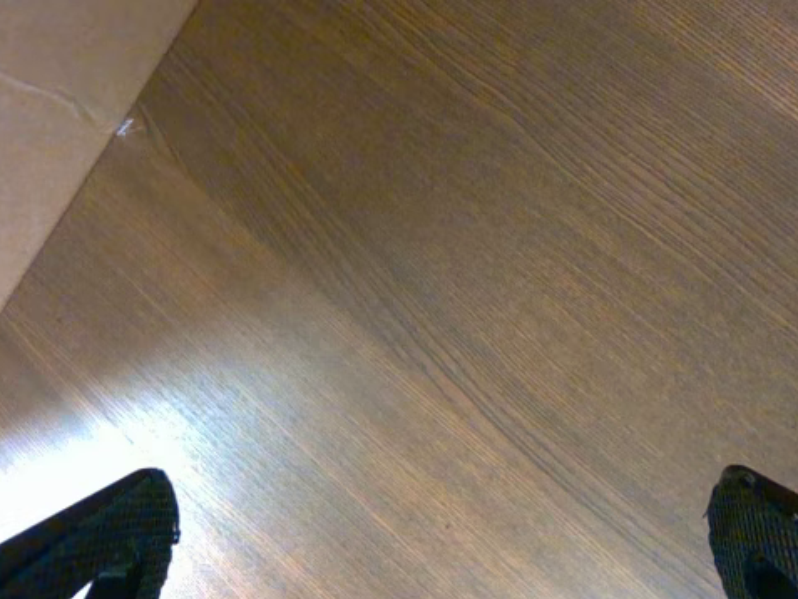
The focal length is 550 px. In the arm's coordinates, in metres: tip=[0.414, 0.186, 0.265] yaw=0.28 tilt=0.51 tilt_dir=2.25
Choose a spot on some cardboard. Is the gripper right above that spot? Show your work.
Cardboard: pixel (32, 67)
Spot straight below the gripper: (535, 357)
Gap right in the image ≈ -0.331 m
Gap up in the image ≈ 0.191 m
Image right, in the arm's axes = (cos(yaw), sin(yaw)) = (cos(0.28), sin(0.28)) = (0.961, 0.276)
Image up, in the arm's axes = (-sin(yaw), cos(yaw)) = (-0.276, 0.961)
Move = gap right · image right + gap up · image up = -0.331 · (0.961, 0.276) + 0.191 · (-0.276, 0.961) = (-0.371, 0.092) m
New position = tip + move = (0.414, 0.186) + (-0.371, 0.092) = (0.043, 0.278) m
Length of the move = √((-0.371)² + 0.092²) = 0.382 m
Lined up (within 0.02 m)? 0.382 ≥ 0.02, so no
